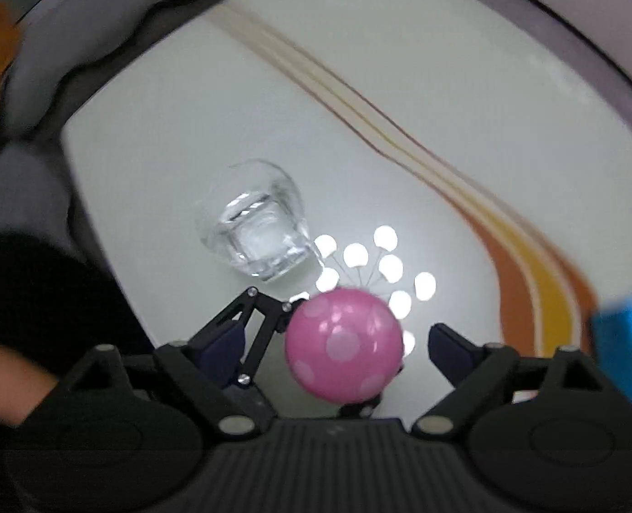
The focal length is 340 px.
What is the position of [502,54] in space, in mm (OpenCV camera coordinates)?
(270, -300, 370)

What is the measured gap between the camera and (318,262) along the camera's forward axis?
323mm

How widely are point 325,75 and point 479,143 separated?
21.1 cm

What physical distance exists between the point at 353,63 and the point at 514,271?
323 millimetres

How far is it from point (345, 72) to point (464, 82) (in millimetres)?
157

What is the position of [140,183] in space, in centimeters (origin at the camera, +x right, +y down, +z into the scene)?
(-22.4, -9.2, 37.7)

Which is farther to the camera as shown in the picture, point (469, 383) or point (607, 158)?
point (607, 158)

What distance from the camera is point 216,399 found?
0.219 ft

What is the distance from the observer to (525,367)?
0.253 ft

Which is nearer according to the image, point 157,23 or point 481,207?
point 481,207

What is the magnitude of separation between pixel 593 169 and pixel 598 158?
0.088ft

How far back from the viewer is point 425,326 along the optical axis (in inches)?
11.60

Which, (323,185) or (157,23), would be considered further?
(157,23)

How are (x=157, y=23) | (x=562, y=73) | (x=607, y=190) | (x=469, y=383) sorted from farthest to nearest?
1. (x=157, y=23)
2. (x=562, y=73)
3. (x=607, y=190)
4. (x=469, y=383)

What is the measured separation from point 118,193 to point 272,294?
0.254 meters

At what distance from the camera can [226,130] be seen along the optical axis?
37.8cm

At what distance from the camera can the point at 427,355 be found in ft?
0.945

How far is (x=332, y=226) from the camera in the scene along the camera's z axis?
13.00 inches

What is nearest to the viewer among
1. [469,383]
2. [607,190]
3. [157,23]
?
[469,383]

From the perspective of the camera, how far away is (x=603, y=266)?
0.279m

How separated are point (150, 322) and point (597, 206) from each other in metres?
0.540

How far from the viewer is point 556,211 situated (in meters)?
0.303

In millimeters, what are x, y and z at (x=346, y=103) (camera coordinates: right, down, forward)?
(34, -182, 368)
